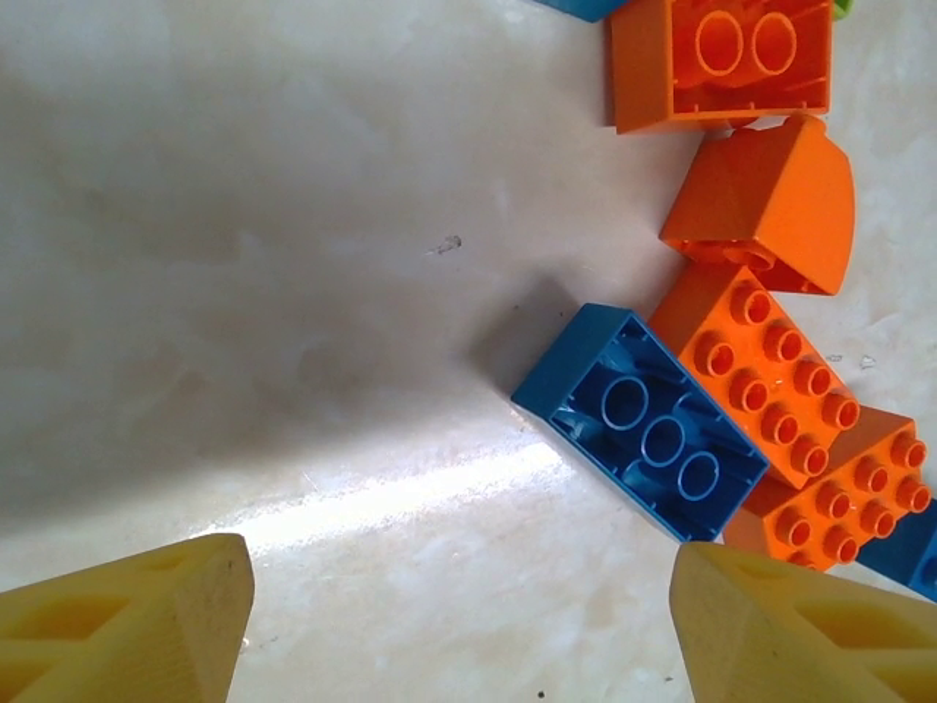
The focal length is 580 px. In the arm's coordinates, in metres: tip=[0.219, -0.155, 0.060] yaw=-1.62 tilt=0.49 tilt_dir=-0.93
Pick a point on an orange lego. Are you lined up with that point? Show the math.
Orange lego: pixel (721, 322)
Where the gripper would land: (386, 470)
Error right in the picture ≈ 0.081 m
Error up in the picture ≈ 0.034 m
Picture right, in the arm's axes = (cos(yaw), sin(yaw)) = (cos(-1.62), sin(-1.62)) = (-0.049, -0.999)
Picture up, in the arm's axes = (-sin(yaw), cos(yaw)) = (0.999, -0.049)
Move = error right × picture right + error up × picture up = 0.081 × (-0.049, -0.999) + 0.034 × (0.999, -0.049) = (0.030, -0.083) m
Target = tip + move = (0.219, -0.155) + (0.030, -0.083) = (0.249, -0.238) m
Length of the move = √(0.030² + (-0.083)²) = 0.088 m
Lined up (within 0.02 m)? 0.088 ≥ 0.02, so no
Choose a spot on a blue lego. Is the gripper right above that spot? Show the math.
Blue lego: pixel (606, 387)
Where the gripper would land: (386, 470)
Error right in the picture ≈ 0.046 m
Error up in the picture ≈ 0.021 m
Picture right, in the arm's axes = (cos(yaw), sin(yaw)) = (cos(-1.62), sin(-1.62)) = (-0.049, -0.999)
Picture up, in the arm's axes = (-sin(yaw), cos(yaw)) = (0.999, -0.049)
Move = error right × picture right + error up × picture up = 0.046 × (-0.049, -0.999) + 0.021 × (0.999, -0.049) = (0.019, -0.047) m
Target = tip + move = (0.219, -0.155) + (0.019, -0.047) = (0.238, -0.202) m
Length of the move = √(0.019² + (-0.047)²) = 0.051 m
Lined up (within 0.02 m)? 0.051 ≥ 0.02, so no
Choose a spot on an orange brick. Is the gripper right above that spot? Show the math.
Orange brick: pixel (817, 526)
Where the gripper would land: (386, 470)
Error right in the picture ≈ 0.124 m
Error up in the picture ≈ -0.027 m
Picture right, in the arm's axes = (cos(yaw), sin(yaw)) = (cos(-1.62), sin(-1.62)) = (-0.049, -0.999)
Picture up, in the arm's axes = (-sin(yaw), cos(yaw)) = (0.999, -0.049)
Move = error right × picture right + error up × picture up = 0.124 × (-0.049, -0.999) + (-0.027) × (0.999, -0.049) = (-0.033, -0.123) m
Target = tip + move = (0.219, -0.155) + (-0.033, -0.123) = (0.186, -0.278) m
Length of the move = √((-0.033)² + (-0.123)²) = 0.127 m
Lined up (within 0.02 m)? 0.127 ≥ 0.02, so no
